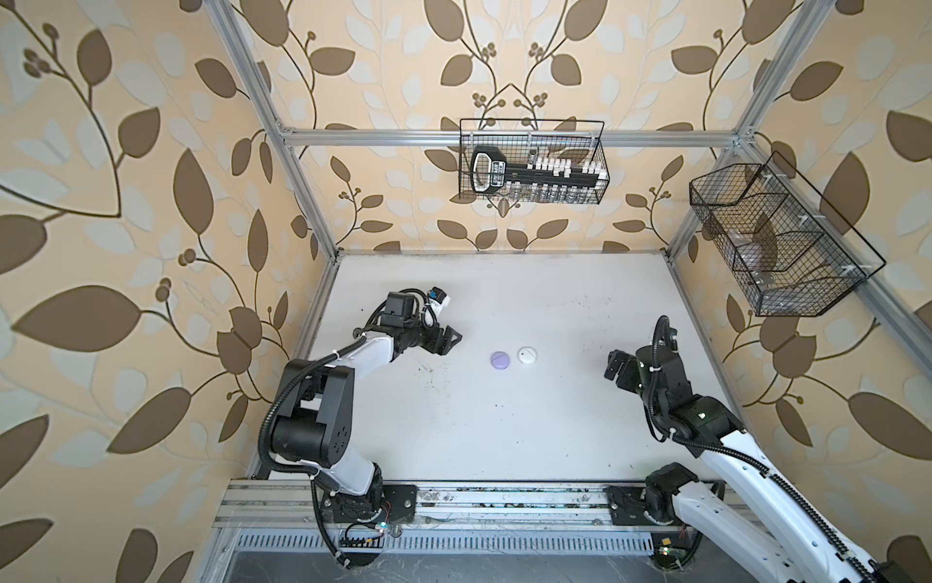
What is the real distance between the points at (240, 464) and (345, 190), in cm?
76.3
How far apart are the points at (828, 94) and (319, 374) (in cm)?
107.5
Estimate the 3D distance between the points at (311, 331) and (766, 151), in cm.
129.3
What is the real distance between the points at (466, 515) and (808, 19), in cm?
123.1
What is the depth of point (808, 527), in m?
0.43
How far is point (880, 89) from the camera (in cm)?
61.6
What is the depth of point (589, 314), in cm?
106.8
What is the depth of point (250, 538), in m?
0.72
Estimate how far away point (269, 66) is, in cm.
82.6
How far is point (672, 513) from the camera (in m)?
0.65
